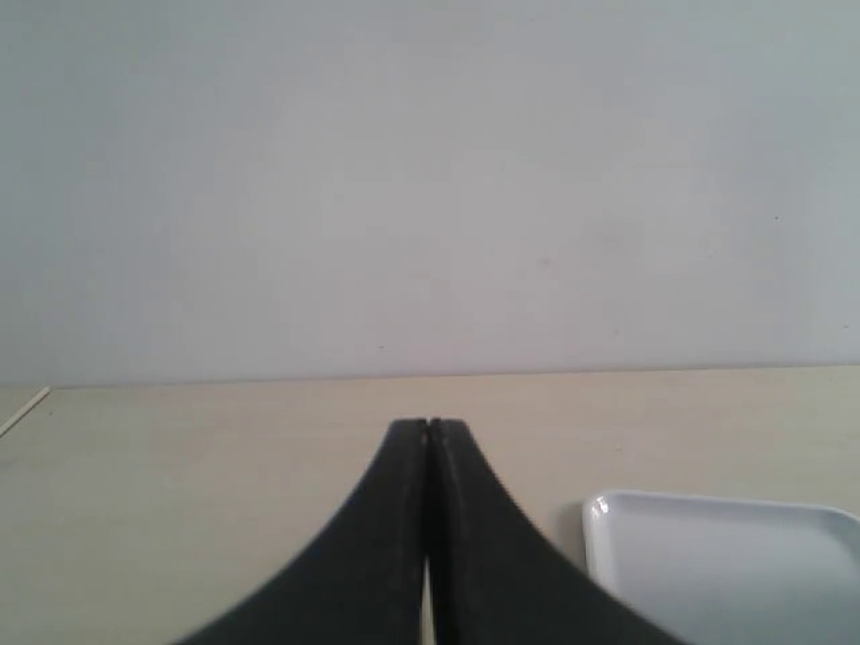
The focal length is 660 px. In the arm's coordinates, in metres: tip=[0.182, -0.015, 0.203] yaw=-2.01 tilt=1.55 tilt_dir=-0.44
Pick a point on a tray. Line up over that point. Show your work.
Tray: pixel (726, 565)
Where the gripper would land: below the image
Offset right in the image ≈ 0.187 m
Offset up in the image ≈ 0.239 m
Image right, in the arm's axes = (cos(yaw), sin(yaw)) = (cos(-2.01), sin(-2.01)) = (-0.425, -0.905)
Image up, in the arm's axes = (-sin(yaw), cos(yaw)) = (0.905, -0.425)
Move = offset right · image right + offset up · image up = 0.187 · (-0.425, -0.905) + 0.239 · (0.905, -0.425) = (0.137, -0.271) m
New position = tip + move = (0.182, -0.015) + (0.137, -0.271) = (0.319, -0.286) m
Distance to move = √(0.137² + (-0.271)²) = 0.304 m
Lined up before moving (within 0.02 m)? 0.304 ≥ 0.02, so no
